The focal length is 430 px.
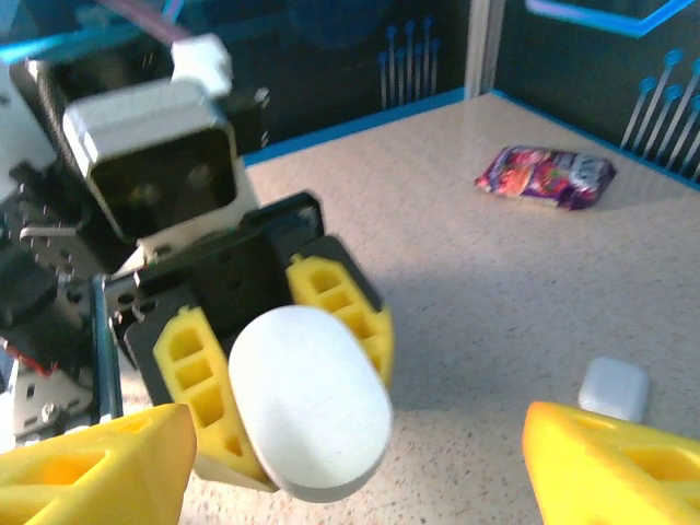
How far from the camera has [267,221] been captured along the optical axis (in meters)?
0.185

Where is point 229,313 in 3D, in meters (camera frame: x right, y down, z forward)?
(-0.053, 0.020, 0.185)

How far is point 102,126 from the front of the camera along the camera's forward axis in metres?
0.115

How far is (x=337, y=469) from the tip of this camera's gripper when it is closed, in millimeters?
27

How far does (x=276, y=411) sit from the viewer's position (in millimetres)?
119

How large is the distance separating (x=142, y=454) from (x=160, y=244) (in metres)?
0.112

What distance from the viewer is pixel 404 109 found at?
81.2 centimetres

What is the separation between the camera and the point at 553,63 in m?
0.709

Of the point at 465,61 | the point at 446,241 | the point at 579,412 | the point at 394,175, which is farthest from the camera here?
the point at 465,61

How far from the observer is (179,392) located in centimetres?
13.4

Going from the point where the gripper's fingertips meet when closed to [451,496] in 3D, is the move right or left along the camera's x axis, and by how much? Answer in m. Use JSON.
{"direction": "right", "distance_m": 0.070}

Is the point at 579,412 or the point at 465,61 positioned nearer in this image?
the point at 579,412

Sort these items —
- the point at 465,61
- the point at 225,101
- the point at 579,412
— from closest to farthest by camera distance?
1. the point at 579,412
2. the point at 225,101
3. the point at 465,61

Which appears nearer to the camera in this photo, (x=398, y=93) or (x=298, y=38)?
(x=298, y=38)

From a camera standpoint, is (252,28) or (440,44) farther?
(440,44)

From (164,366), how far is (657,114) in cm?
70.5

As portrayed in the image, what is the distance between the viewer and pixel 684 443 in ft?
0.229

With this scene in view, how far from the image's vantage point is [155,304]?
154 millimetres

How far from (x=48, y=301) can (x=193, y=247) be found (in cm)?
29.2

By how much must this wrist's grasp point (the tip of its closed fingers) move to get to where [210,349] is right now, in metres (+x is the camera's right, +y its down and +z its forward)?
(-0.048, -0.007, 0.049)

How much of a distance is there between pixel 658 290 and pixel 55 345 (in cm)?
58.8

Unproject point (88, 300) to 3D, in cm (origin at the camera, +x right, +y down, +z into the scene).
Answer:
(-29.4, 3.7, 47.4)

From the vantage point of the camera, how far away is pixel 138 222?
0.131m

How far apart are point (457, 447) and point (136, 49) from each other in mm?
335

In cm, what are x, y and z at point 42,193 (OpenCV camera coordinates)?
(-16.2, -3.9, 22.1)

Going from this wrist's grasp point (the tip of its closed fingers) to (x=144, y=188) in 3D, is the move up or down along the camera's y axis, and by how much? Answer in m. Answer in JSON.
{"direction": "up", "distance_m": 0.057}

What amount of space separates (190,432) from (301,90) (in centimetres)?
71.6
